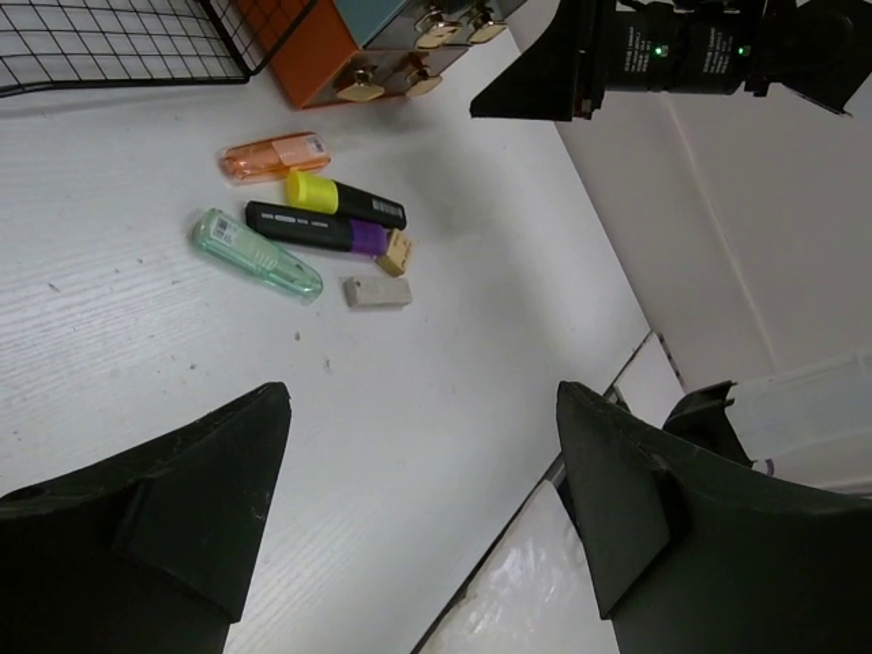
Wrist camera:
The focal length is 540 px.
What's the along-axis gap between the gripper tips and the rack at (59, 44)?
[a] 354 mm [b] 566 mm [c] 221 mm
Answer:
c
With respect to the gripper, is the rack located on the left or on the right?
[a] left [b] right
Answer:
a
